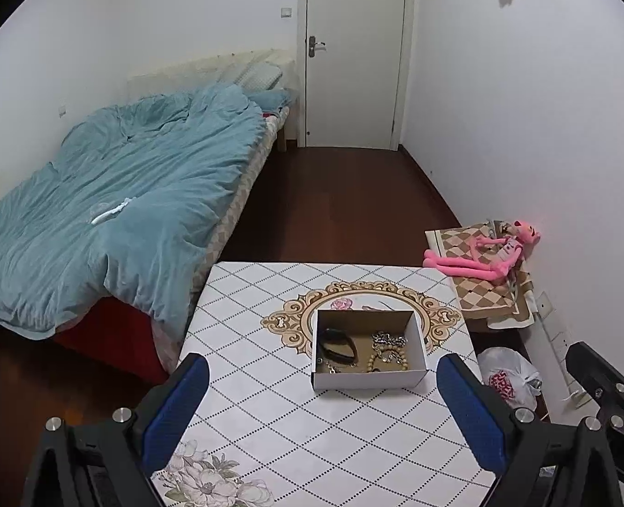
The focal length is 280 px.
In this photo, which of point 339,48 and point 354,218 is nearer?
point 354,218

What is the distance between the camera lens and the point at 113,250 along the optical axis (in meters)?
0.452

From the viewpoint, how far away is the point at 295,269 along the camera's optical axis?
64.8 centimetres

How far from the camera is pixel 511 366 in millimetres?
715

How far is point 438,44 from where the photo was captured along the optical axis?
1.379 meters

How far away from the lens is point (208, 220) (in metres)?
0.676

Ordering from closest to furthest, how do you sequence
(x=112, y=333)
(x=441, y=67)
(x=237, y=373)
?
1. (x=237, y=373)
2. (x=112, y=333)
3. (x=441, y=67)

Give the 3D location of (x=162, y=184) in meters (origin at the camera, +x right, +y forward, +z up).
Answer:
(-0.438, 0.731, 0.208)

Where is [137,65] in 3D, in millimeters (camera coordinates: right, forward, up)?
(-1575, 1753, 1721)

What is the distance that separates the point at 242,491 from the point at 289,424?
0.136 m

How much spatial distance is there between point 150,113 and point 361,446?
6.867 ft

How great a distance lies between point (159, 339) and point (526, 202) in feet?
4.196

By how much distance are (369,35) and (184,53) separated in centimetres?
152.6

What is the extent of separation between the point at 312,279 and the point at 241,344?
215mm

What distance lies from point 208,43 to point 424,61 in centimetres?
171.3

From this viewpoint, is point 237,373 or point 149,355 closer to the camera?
point 237,373

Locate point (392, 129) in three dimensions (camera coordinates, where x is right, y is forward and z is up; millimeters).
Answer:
(723, 2337, 1147)

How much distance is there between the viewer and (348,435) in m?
0.368

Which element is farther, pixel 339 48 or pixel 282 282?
pixel 339 48

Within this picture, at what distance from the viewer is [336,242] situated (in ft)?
4.718

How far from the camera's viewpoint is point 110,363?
651 millimetres

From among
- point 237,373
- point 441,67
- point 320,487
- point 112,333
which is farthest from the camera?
point 441,67

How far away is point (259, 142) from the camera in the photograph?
1.214 m
